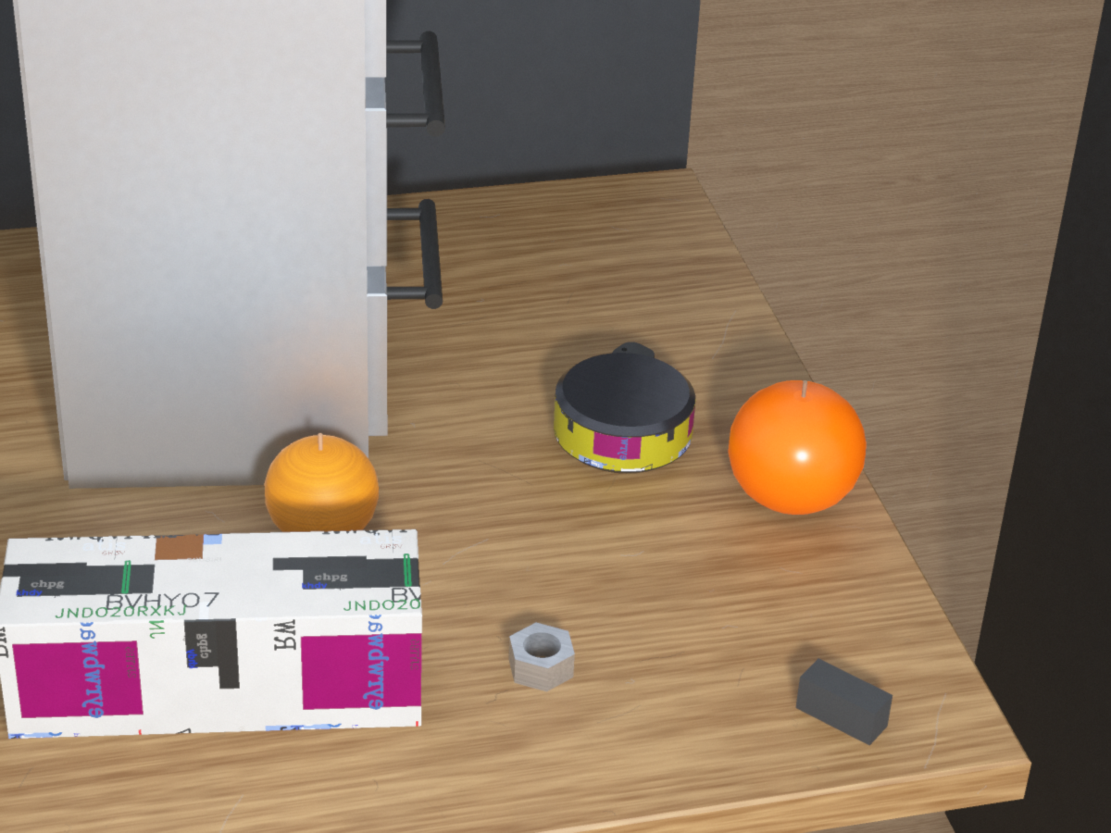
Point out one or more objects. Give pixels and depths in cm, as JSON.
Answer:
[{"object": "block", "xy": [843, 702], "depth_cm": 121.0}, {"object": "box", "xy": [210, 633], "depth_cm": 116.1}]

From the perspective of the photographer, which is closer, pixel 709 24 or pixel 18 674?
pixel 18 674

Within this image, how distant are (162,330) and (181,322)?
0.039 feet

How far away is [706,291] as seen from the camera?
156.0 cm

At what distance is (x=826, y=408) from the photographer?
1332 mm

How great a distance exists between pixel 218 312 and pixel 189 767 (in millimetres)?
263

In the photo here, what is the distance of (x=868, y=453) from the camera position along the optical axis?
266.3 cm

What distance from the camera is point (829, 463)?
1.324 m

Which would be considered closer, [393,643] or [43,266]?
[393,643]

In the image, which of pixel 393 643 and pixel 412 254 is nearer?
pixel 393 643

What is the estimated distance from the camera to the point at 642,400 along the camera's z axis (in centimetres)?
139.5

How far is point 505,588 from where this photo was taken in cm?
130.4

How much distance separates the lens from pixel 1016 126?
10.843 feet

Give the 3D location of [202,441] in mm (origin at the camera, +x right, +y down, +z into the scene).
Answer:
(-205, 14, 1348)

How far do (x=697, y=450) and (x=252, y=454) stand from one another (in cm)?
27.0

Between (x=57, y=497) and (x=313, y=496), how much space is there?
169mm

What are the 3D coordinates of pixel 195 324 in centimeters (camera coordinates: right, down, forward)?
(-20.1, -5.2, 130.0)

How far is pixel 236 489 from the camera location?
4.483 feet
